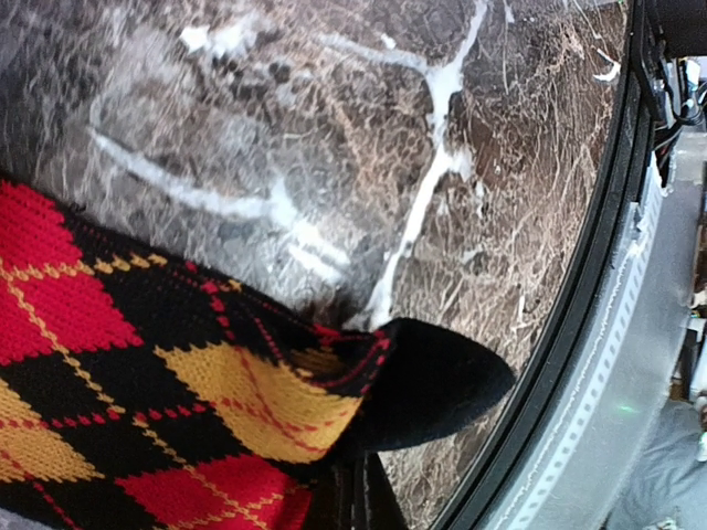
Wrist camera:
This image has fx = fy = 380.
distance from camera to point x=533, y=388? Round it.
Depth: 17 centimetres.
distance from camera to the argyle sock at pixel x=166, y=364? Round it.
Depth: 7 centimetres.
distance from camera to point x=454, y=133? Round it.
Depth: 11 centimetres.
distance from camera to point x=114, y=188? Round it.
Depth: 7 centimetres.
